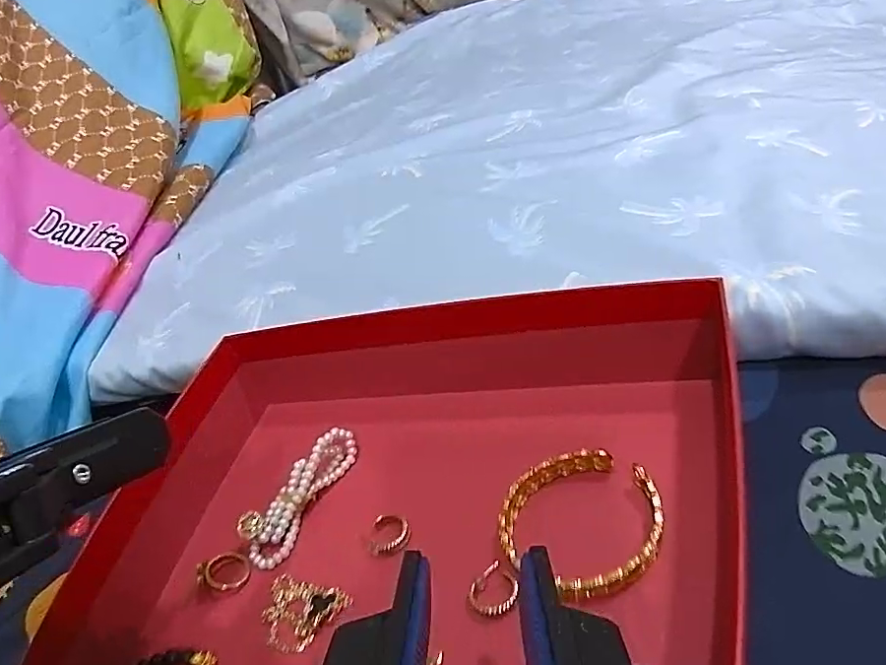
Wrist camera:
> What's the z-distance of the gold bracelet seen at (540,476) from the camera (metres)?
around 0.23 m
